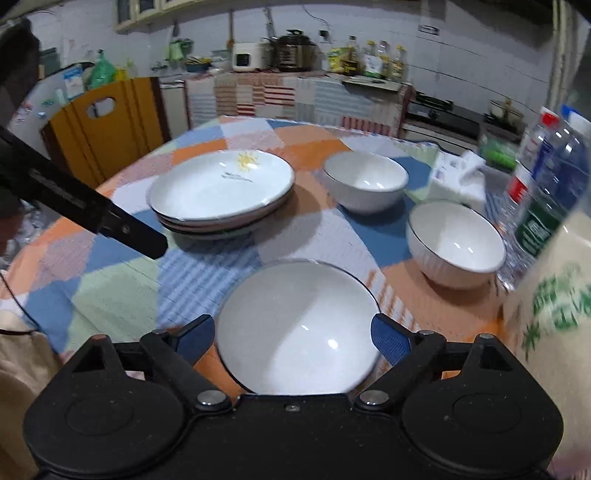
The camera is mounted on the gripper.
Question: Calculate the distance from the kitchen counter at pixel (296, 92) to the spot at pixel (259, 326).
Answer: ~140.1 cm

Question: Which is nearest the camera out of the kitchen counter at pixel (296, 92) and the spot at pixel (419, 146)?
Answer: the spot at pixel (419, 146)

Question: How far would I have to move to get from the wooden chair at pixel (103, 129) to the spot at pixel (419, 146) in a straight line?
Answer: ~85.2 cm

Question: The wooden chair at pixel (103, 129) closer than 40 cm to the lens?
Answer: no

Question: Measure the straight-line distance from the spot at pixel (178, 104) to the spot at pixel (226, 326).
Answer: ~194.4 cm

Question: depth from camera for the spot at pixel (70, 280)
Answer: ~29.3 cm

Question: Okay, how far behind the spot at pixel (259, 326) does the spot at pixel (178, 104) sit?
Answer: ~137.5 cm

